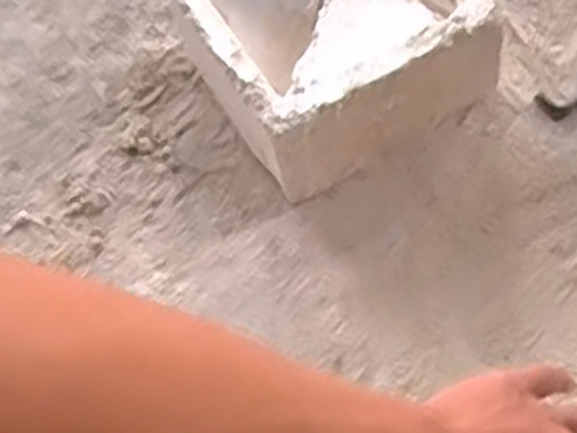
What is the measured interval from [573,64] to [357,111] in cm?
21.2

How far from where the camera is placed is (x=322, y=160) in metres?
0.678

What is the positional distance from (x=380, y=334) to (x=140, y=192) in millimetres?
227

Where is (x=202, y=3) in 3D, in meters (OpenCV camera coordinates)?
(-0.063, -0.159, 0.690)

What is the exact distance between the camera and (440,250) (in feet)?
2.219

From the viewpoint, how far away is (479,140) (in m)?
0.718

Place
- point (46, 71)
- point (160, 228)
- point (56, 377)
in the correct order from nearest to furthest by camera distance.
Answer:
point (56, 377)
point (160, 228)
point (46, 71)

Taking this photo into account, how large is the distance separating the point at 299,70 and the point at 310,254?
13.9cm

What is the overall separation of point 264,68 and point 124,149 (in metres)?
0.140

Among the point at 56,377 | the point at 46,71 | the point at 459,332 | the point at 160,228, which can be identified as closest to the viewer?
the point at 56,377

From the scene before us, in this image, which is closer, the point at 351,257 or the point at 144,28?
the point at 351,257

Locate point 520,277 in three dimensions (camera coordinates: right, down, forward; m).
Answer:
(0.173, 0.046, 0.660)

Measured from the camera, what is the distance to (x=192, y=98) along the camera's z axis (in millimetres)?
774

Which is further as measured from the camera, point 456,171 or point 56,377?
point 456,171

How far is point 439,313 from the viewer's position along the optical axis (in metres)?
0.657

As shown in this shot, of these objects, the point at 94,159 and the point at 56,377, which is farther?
the point at 94,159

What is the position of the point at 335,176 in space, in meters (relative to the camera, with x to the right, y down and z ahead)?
(0.037, -0.031, 0.703)

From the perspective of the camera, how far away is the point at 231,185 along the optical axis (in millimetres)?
727

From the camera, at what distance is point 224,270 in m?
0.687

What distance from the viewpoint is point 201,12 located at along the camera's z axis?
685 millimetres

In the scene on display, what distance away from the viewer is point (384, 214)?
2.281ft

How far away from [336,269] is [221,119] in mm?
172

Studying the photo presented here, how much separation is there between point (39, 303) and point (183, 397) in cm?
5.3
